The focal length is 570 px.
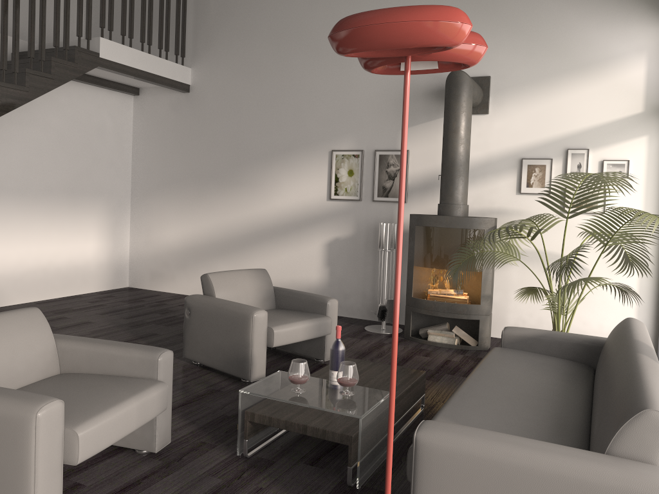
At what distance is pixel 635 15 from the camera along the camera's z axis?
5258 millimetres

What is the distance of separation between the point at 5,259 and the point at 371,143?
4.30 meters

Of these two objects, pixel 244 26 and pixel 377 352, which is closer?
pixel 377 352

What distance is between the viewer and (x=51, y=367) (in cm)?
293

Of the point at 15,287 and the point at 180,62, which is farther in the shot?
the point at 180,62

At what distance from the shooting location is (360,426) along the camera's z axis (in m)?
2.62

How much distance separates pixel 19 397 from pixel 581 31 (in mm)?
5479

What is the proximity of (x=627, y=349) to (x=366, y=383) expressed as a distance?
1436 mm

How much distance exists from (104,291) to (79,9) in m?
3.58

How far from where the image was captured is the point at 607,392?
237cm

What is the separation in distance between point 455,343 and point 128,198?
500 centimetres

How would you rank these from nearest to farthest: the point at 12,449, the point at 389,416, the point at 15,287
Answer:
1. the point at 389,416
2. the point at 12,449
3. the point at 15,287

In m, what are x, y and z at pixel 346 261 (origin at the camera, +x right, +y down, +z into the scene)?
(0.20, 0.42, 6.59)

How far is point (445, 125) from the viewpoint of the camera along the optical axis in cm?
542

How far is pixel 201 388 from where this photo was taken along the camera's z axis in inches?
155

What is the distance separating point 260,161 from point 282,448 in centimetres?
451

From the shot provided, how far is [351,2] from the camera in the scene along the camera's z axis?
255 inches

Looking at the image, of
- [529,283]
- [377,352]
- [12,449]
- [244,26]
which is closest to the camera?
[12,449]

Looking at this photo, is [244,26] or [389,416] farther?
[244,26]

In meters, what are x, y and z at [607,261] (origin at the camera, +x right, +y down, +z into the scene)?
(2.58, 0.34, 5.29)

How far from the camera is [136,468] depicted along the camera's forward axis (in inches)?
109

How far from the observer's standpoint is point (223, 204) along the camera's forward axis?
732cm

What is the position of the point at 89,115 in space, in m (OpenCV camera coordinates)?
(-3.07, -1.40, 7.30)
